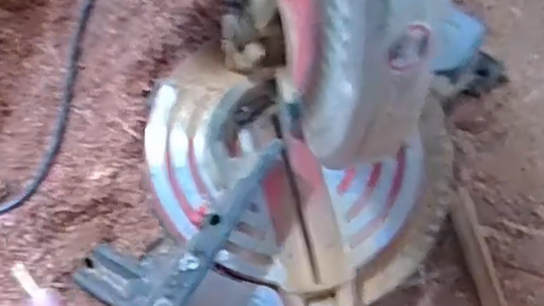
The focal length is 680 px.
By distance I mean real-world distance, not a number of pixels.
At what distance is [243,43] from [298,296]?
0.804 ft

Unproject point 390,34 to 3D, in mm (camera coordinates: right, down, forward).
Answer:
(58, -60, 384)

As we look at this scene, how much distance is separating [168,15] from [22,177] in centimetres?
24.5

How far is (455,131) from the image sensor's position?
80.1cm

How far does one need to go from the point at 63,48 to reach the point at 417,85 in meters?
0.476

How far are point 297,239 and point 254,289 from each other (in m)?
0.065

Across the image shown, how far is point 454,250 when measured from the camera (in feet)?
2.471

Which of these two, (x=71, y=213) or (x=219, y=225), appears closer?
(x=219, y=225)

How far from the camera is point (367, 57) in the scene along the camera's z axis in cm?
39.6

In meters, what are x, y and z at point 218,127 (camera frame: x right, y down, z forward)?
(-0.055, -0.024, 0.680)

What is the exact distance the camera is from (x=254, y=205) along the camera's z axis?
0.675 m

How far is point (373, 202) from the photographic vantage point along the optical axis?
0.703 meters

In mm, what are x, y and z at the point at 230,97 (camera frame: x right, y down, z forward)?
(-44, -55, 699)

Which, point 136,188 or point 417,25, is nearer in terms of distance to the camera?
point 417,25

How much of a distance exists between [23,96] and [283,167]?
0.972 ft

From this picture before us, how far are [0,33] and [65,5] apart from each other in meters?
0.080

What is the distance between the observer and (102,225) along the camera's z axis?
70.3 centimetres

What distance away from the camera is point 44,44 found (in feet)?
2.475

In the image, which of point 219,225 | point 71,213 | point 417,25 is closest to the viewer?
point 417,25

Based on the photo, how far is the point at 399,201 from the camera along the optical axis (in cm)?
71.3

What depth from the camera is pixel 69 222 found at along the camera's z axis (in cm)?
69.9

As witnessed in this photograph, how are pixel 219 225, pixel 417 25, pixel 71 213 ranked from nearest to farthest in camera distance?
pixel 417 25 < pixel 219 225 < pixel 71 213
